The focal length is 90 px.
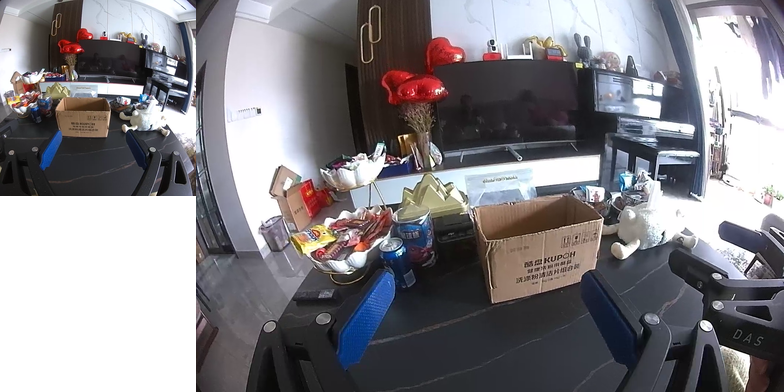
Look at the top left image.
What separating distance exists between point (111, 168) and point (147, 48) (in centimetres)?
200.9

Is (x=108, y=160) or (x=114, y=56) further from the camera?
(x=114, y=56)

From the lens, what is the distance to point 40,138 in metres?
0.373

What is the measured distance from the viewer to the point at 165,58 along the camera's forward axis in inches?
56.83

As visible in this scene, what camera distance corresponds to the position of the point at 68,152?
0.333 m

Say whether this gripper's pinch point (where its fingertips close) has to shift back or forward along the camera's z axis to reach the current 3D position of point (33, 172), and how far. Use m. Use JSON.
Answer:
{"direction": "back", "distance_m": 0.088}

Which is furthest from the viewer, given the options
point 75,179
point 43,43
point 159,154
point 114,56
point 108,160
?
point 43,43

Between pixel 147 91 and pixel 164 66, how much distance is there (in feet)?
2.378

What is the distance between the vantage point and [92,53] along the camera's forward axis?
1602mm

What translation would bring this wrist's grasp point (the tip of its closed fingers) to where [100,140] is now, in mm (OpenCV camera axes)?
(19, 159, 286)

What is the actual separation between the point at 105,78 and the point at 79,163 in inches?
66.22

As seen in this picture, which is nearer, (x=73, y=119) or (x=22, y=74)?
(x=73, y=119)

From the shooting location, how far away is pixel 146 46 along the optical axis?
151.9cm

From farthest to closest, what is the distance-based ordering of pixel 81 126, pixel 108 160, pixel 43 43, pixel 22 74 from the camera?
1. pixel 43 43
2. pixel 22 74
3. pixel 81 126
4. pixel 108 160

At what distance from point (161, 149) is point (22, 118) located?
0.886 m

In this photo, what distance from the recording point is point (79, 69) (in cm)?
172.2

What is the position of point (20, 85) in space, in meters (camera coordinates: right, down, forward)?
(-1.974, -0.365, 1.759)

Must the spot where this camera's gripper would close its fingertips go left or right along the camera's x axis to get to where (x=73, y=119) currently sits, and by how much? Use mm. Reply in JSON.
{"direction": "left", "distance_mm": 99}

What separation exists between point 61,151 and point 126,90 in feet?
4.806

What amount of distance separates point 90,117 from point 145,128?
12.72 inches

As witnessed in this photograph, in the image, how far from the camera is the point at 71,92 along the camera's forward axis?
652 millimetres

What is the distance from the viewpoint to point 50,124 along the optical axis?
488mm

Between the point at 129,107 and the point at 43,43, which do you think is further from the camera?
the point at 43,43

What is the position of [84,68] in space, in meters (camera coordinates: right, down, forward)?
(-0.252, -0.571, 1.720)

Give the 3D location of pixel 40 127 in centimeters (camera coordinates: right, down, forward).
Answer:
(-33.5, 16.7, 45.2)

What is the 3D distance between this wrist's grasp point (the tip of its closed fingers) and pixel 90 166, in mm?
265

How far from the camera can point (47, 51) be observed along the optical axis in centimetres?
316.6
